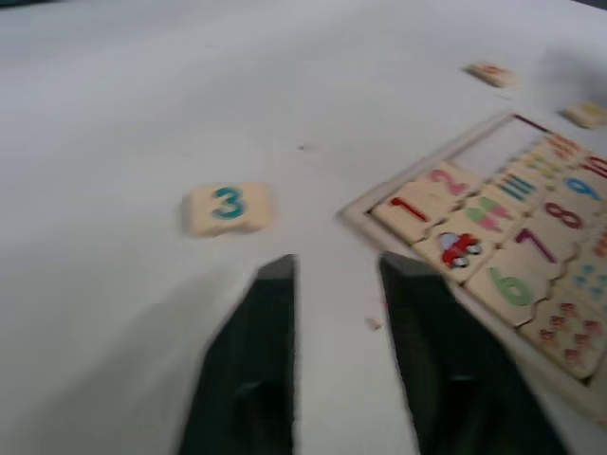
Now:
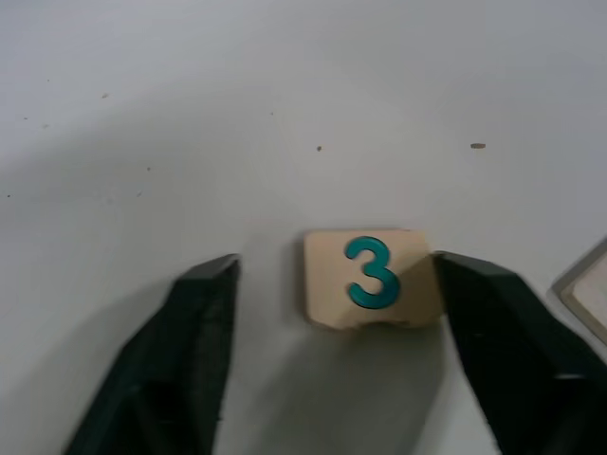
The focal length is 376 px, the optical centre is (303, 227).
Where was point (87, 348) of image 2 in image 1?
[49, 239]
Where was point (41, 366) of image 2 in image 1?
[18, 248]
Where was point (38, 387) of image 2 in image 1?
[16, 258]
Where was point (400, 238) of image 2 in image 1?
[251, 183]
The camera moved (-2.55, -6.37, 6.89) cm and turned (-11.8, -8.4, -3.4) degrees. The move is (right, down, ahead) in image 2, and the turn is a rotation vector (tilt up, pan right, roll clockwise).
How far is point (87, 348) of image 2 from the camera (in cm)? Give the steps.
Match in image 1: (49, 239)
Lens distortion: small
Corrected for the turn = (49, 239) rotated by (11.8, 8.4, 3.4) degrees = (121, 150)
Shift in y = 150 - 348 = -198 px
Pixels from centre = 150 - 227 = -77 px
Depth = (focal length * move down - pixels from centre * move ahead) / shift = (376 * (-6.37) - (-77) * 6.89) / (-198) = (-2395.12 - (-530.53)) / (-198) = -1864.59 / (-198) = 9.4 cm
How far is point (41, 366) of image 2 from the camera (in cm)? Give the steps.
Match in image 1: (18, 248)
Lens distortion: small
Corrected for the turn = (18, 248) rotated by (11.8, 8.4, 3.4) degrees = (95, 157)
Shift in y = 157 - 366 = -209 px
Pixels from centre = 157 - 227 = -70 px
Depth = (focal length * move down - pixels from centre * move ahead) / shift = (376 * (-6.37) - (-70) * 6.89) / (-209) = (-2395.12 - (-482.3)) / (-209) = -1912.82 / (-209) = 9.2 cm
